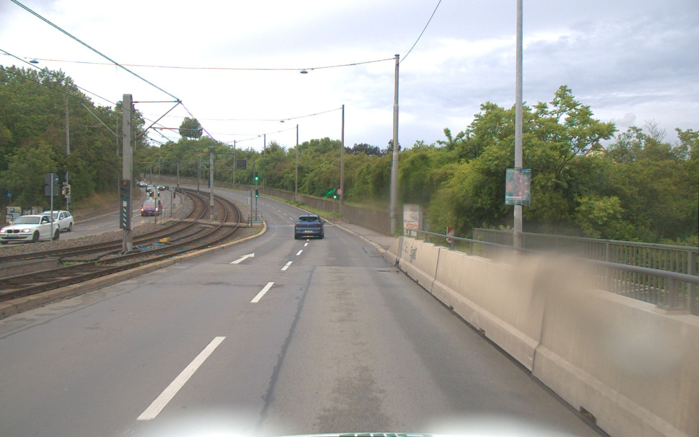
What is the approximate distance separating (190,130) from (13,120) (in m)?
57.4

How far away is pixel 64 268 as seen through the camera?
16.3 m

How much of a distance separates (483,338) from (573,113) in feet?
52.9

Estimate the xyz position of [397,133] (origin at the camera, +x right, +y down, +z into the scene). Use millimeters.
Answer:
(2733, -5037, 37973)

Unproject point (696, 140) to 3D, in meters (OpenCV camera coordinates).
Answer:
(17.31, -3.59, 29.78)

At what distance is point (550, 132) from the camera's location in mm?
21352

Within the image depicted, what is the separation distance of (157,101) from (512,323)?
22316 mm

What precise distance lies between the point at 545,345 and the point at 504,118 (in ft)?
58.5

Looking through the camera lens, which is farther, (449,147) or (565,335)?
(449,147)

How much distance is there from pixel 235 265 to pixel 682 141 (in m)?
24.8

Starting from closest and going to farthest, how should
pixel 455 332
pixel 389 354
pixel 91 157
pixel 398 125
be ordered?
pixel 389 354
pixel 455 332
pixel 398 125
pixel 91 157

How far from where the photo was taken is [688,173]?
28.0 meters

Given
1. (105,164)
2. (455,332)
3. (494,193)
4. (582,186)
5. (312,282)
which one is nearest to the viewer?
(455,332)

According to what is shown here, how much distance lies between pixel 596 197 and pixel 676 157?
12.0 meters

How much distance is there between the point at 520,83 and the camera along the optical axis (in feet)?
45.0

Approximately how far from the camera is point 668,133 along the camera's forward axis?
29785 mm

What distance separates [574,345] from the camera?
5.19 m

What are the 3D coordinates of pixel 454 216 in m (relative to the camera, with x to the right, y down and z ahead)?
(4.11, 0.05, 24.34)

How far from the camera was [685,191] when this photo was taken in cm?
2628

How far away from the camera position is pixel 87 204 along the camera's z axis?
6593 cm

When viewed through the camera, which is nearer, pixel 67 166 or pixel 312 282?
pixel 312 282

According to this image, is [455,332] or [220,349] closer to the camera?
[220,349]

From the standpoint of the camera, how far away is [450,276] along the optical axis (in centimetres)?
1075
